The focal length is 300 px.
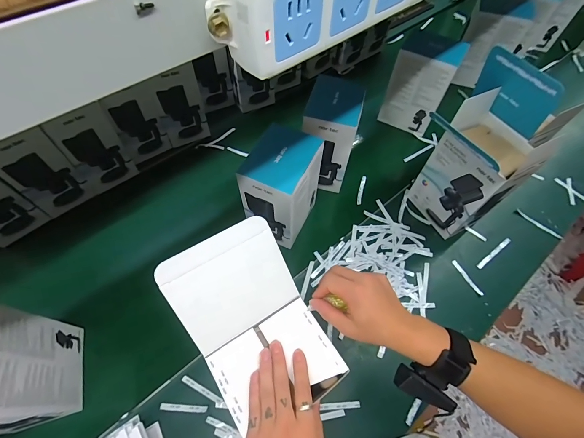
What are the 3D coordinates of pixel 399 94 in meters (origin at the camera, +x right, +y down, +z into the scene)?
(0.307, -0.354, 0.860)

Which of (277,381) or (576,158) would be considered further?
(576,158)

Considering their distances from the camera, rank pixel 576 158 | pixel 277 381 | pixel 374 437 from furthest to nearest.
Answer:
1. pixel 576 158
2. pixel 374 437
3. pixel 277 381

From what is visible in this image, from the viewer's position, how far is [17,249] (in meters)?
0.734

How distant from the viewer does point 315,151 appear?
57.3 cm

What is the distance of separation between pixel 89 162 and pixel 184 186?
9.15 inches

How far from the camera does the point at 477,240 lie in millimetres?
741

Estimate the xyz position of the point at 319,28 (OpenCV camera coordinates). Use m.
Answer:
(0.016, -0.111, 0.176)

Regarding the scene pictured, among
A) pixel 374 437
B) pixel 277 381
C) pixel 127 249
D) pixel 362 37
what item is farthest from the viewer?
pixel 362 37

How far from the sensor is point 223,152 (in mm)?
881

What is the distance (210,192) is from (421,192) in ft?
1.845

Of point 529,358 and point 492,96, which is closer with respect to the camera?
point 492,96

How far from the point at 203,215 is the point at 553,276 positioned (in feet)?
5.281

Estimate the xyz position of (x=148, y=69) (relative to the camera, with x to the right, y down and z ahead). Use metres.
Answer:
(-0.074, -0.077, 0.155)

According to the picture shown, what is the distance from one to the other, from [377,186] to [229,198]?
58.2 centimetres

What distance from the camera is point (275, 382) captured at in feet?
1.188

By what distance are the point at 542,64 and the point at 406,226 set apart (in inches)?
38.37

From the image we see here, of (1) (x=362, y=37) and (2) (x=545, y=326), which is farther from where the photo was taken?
(2) (x=545, y=326)

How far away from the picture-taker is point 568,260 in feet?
4.749

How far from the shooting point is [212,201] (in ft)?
2.768

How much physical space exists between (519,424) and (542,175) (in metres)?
0.750

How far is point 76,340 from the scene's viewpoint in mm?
586

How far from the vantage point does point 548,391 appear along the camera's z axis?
324 millimetres
